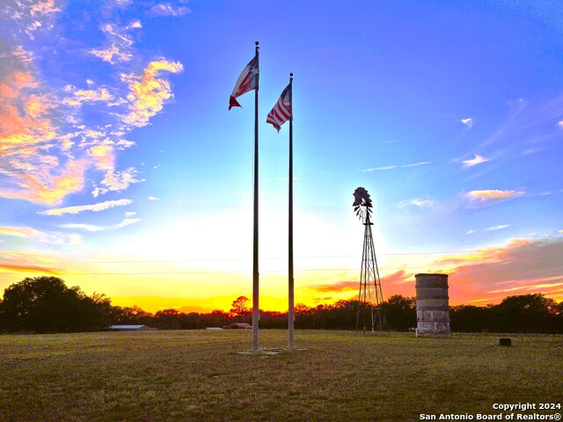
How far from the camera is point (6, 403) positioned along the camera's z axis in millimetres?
12578

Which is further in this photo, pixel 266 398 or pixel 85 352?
pixel 85 352

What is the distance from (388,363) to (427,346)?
12.1m

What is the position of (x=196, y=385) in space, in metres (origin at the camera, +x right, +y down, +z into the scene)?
(-2.46, 5.06, 15.04)

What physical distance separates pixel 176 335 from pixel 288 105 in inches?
1442

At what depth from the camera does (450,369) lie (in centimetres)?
1764

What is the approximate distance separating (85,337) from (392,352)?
125 ft

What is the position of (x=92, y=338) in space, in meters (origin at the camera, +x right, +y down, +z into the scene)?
(-17.37, 11.78, 47.78)

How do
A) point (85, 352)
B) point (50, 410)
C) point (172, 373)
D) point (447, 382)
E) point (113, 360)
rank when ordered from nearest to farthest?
1. point (50, 410)
2. point (447, 382)
3. point (172, 373)
4. point (113, 360)
5. point (85, 352)

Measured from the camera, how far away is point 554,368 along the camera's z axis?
18328 millimetres

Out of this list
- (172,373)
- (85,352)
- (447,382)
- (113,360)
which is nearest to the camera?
(447,382)

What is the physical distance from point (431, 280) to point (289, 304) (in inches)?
1049

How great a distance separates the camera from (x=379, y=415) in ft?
36.6

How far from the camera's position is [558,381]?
49.5 feet

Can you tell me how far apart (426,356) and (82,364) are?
14703 mm

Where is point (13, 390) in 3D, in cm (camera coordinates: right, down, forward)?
(-733, 492, 1421)

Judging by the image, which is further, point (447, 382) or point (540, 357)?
point (540, 357)

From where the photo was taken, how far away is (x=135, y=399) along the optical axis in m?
13.1

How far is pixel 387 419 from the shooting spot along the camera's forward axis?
426 inches

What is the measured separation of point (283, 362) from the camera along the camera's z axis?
20.5 metres

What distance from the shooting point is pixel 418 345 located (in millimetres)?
33000

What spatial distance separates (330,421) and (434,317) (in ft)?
131
